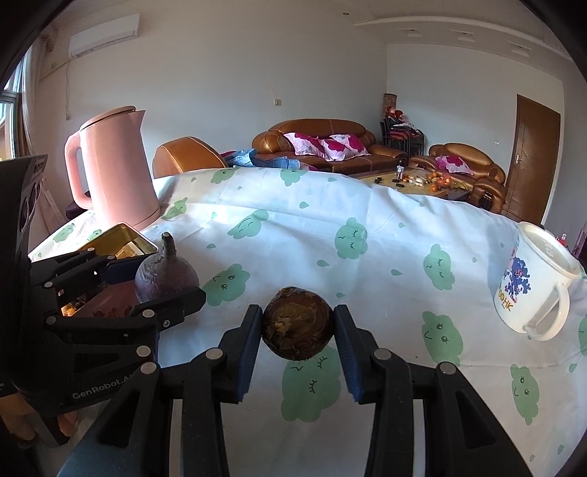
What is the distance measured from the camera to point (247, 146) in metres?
2.472

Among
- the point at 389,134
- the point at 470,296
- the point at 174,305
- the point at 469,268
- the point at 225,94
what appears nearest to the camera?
the point at 174,305

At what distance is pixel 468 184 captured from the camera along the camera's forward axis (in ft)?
6.902

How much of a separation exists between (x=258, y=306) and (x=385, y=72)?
197.78 inches

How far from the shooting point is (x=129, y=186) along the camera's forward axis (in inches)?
11.64

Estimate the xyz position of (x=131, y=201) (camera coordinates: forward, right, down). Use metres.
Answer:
(0.308, -0.287, -0.088)

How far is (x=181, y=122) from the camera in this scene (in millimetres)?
1886

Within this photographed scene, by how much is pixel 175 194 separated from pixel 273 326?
15.95 inches

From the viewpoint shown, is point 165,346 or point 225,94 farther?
point 225,94

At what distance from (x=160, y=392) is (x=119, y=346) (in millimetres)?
38

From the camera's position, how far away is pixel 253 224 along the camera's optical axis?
0.315 meters

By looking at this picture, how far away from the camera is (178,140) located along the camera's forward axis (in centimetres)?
121.7

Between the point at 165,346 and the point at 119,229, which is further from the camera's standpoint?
the point at 119,229

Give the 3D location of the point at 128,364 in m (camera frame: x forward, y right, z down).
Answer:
(0.065, -0.069, 0.046)

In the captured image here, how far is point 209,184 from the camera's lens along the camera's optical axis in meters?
0.377

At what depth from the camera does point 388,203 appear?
28.7 cm

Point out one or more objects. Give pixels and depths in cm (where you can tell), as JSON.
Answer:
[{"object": "tin", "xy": [121, 239], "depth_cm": 26.5}, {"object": "tablecloth", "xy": [330, 228], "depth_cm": 30.1}, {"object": "small brown fruit", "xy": [297, 323], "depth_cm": 10.4}, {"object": "white printed mug", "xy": [532, 286]}, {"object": "pink kettle", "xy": [114, 169], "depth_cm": 26.2}]

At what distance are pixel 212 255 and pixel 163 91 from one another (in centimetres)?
246.9
